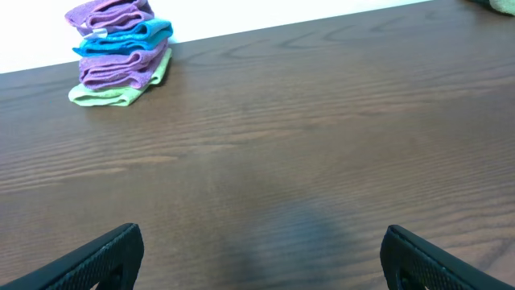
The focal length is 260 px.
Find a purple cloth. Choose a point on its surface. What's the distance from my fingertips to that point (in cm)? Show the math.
Where the fingertips would meet: at (257, 238), depth: about 9.5 cm
Purple cloth: at (109, 71), depth: about 39.1 cm
Forward = object depth - fingertip depth = 39.1 - 9.5 = 29.6 cm
Right of the fingertips: about -22.5 cm
Down from the fingertips: about -14.6 cm
Distance = sqrt(forward^2 + right^2 + down^2) = sqrt(29.6^2 + (-22.5)^2 + (-14.6)^2) = 39.9 cm
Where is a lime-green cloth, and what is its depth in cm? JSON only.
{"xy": [115, 96], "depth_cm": 40.2}
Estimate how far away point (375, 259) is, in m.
0.217
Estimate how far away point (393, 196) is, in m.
0.257
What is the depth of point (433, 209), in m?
0.244
